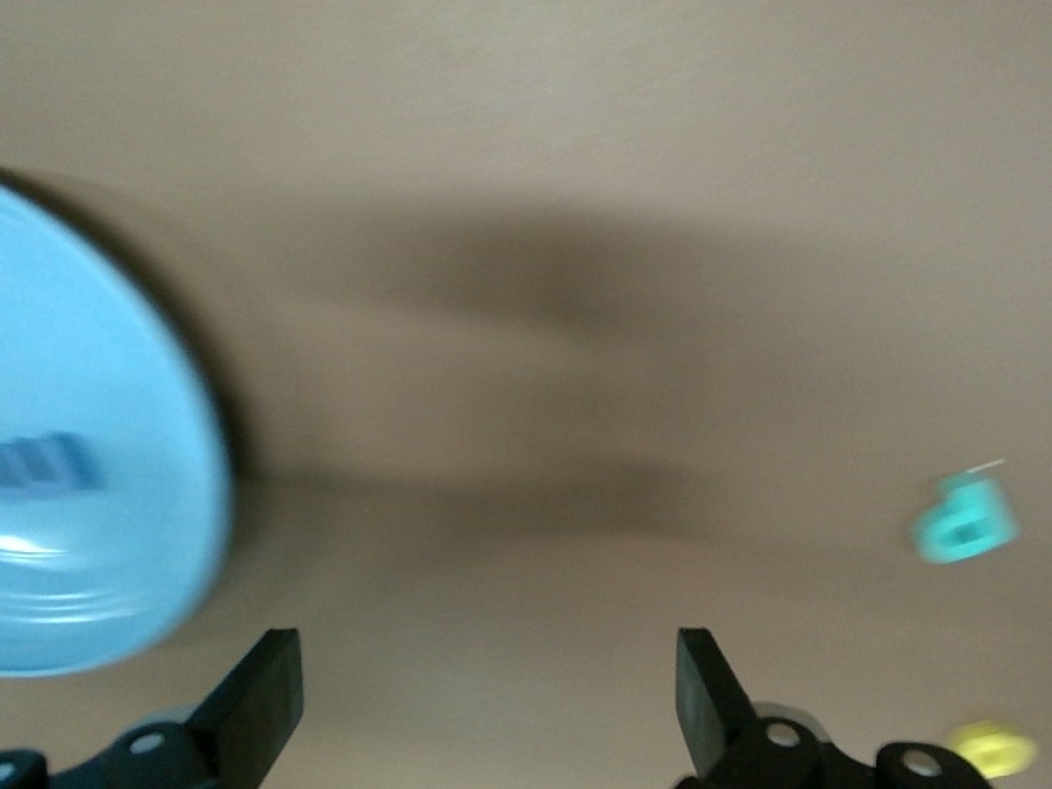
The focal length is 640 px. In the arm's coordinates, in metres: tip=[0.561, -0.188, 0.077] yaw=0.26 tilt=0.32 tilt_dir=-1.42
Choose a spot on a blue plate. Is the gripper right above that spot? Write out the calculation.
Blue plate: at (115, 472)
Going straight down, the gripper lands at: (511, 477)
Error right in the picture ≈ -0.147 m
Error up in the picture ≈ 0.007 m
Picture right, in the arm's axes = (cos(yaw), sin(yaw)) = (cos(0.26), sin(0.26)) = (0.966, 0.257)
Picture up, in the arm's axes = (-sin(yaw), cos(yaw)) = (-0.257, 0.966)
Move = error right × picture right + error up × picture up = -0.147 × (0.966, 0.257) + 0.007 × (-0.257, 0.966) = (-0.144, -0.031) m
Target = tip + move = (0.561, -0.188) + (-0.144, -0.031) = (0.417, -0.219) m
Distance to move = √((-0.144)² + (-0.031)²) = 0.147 m
Lined up (within 0.02 m)? 0.147 ≥ 0.02, so no
